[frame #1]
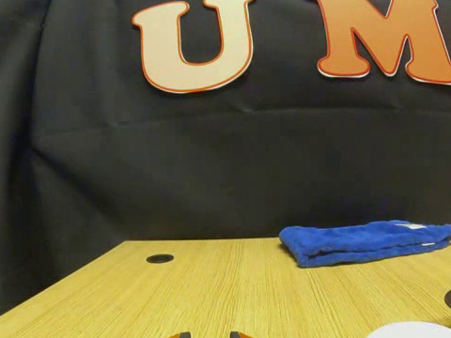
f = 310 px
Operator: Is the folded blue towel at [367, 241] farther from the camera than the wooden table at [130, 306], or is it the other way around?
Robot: The folded blue towel is more distant.
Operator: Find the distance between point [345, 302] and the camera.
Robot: It's roughly 33.2 centimeters from the lens.
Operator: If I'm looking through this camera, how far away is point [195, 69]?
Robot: 66.3 centimeters from the camera.
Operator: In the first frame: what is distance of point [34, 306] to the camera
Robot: 32.3 centimeters or so.
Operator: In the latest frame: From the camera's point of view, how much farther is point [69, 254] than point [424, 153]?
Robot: Looks like 15.1 centimeters.
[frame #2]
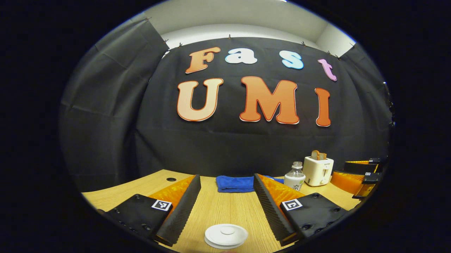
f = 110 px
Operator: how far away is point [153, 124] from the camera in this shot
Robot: The depth is 66.6 centimeters.
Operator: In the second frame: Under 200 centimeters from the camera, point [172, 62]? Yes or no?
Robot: yes
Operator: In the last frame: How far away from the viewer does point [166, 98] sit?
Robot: It's 68.4 centimeters away.
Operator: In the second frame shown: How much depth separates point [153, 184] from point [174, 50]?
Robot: Just about 34.8 centimeters.
